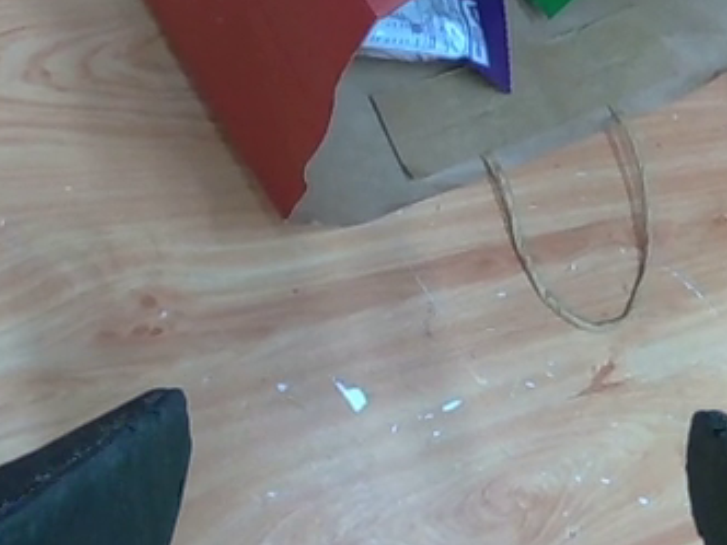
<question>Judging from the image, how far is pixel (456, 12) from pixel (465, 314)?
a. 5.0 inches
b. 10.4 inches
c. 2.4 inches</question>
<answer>a.</answer>
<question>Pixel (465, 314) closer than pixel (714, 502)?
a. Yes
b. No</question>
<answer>b.</answer>
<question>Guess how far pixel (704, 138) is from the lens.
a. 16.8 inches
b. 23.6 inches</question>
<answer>a.</answer>
